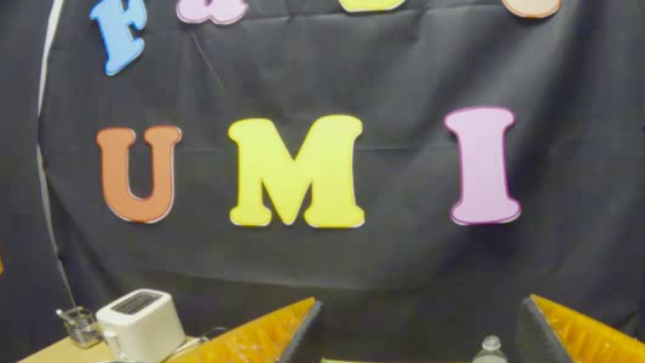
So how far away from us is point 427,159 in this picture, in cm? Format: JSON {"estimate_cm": 90.7}
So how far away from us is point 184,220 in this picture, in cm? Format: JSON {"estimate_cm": 105.6}
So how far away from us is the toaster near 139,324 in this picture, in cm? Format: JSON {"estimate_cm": 79.4}
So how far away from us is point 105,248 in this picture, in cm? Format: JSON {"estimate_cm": 109.9}
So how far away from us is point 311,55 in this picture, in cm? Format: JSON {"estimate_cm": 96.7}
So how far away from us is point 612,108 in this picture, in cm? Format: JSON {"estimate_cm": 76.2}
